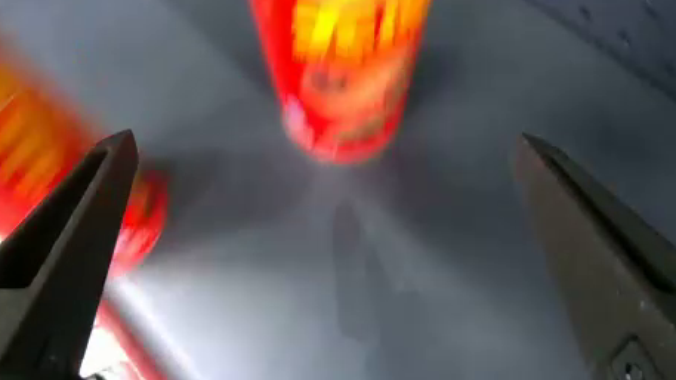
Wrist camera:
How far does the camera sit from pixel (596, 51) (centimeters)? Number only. 30.0
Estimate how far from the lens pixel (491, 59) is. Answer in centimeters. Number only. 29.8
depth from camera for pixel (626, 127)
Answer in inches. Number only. 11.2
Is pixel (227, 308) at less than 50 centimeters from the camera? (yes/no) yes
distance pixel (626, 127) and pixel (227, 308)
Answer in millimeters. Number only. 235
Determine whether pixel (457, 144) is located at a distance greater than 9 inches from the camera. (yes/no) yes
